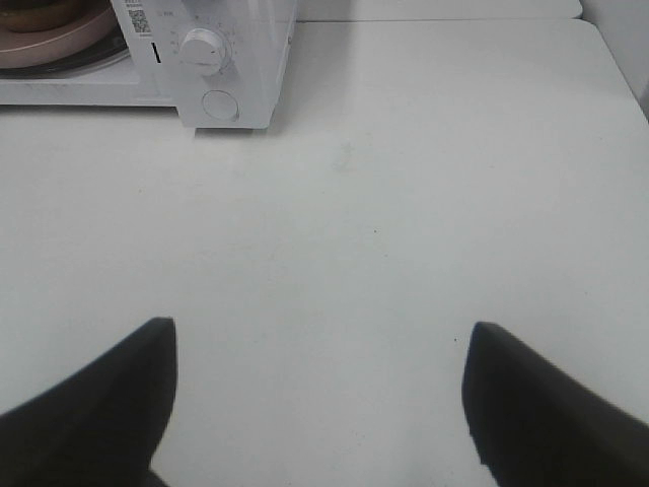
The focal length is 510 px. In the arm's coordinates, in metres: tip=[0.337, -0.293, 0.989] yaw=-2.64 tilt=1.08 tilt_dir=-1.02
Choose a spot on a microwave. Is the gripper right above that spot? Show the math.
Microwave: at (238, 51)
Spot straight below the gripper: below the image
Error right in the image ≈ -0.083 m
Error up in the image ≈ 0.358 m
Image right, in the arm's axes = (cos(yaw), sin(yaw)) = (cos(-2.64), sin(-2.64)) = (-0.877, -0.481)
Image up, in the arm's axes = (-sin(yaw), cos(yaw)) = (0.481, -0.877)
Move = error right * image right + error up * image up = -0.083 * (-0.877, -0.481) + 0.358 * (0.481, -0.877) = (0.245, -0.274) m
Target = tip + move = (0.337, -0.293) + (0.245, -0.274) = (0.582, -0.567) m
Distance to move = sqrt(0.245^2 + (-0.274)^2) = 0.368 m
Lined up (within 0.02 m)? 0.368 >= 0.02, so no
